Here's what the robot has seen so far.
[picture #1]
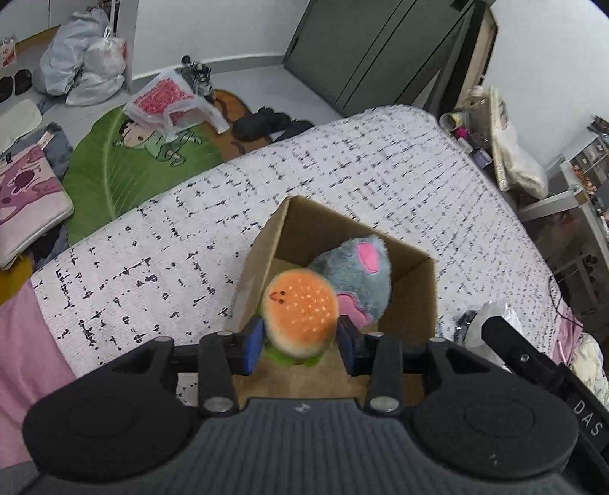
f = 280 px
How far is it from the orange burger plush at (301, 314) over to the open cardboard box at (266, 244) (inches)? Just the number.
3.5
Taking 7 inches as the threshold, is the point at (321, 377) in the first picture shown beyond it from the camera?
yes
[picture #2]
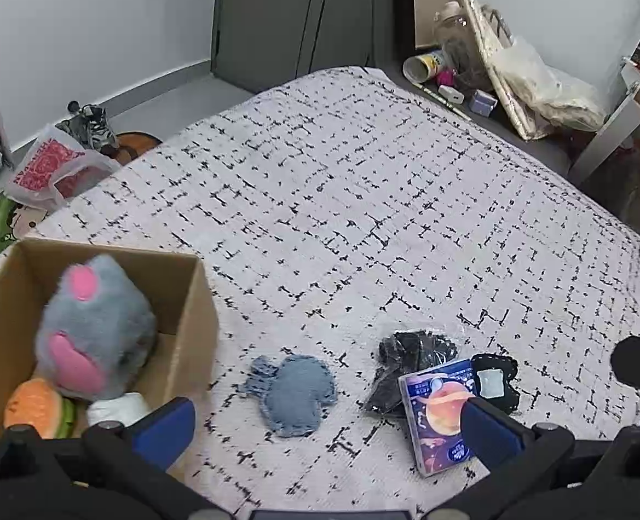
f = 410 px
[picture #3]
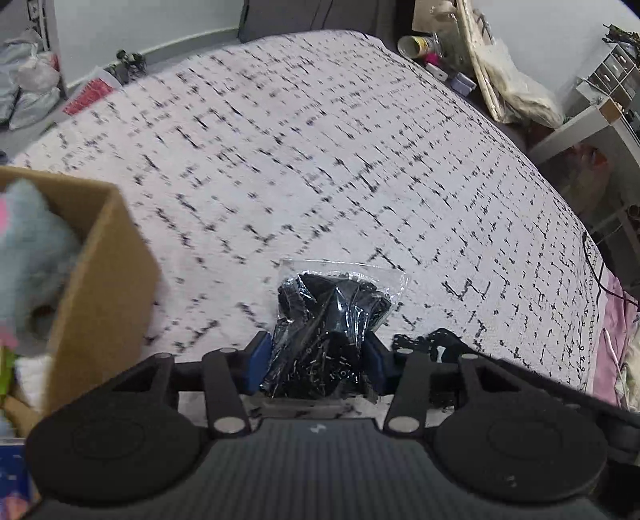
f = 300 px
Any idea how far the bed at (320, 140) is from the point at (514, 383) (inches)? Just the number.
10.2
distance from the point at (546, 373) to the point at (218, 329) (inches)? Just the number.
11.6
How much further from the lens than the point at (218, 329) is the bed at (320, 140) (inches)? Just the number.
3.6
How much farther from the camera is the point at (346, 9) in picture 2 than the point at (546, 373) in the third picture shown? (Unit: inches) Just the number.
35.4
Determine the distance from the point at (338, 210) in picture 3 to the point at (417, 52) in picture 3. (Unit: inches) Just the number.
23.9
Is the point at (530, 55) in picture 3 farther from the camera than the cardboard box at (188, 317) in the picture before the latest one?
yes
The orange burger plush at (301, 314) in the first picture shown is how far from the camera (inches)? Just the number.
5.5
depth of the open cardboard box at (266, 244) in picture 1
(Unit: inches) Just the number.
8.5
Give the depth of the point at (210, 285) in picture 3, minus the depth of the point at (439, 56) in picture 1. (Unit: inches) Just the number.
-26.9
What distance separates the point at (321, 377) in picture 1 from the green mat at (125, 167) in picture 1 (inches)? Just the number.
33.8
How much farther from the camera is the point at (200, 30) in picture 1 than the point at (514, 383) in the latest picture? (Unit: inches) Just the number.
31.1
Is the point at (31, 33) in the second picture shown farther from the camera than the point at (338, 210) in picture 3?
yes
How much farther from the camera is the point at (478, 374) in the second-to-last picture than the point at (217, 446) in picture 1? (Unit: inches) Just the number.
9.9
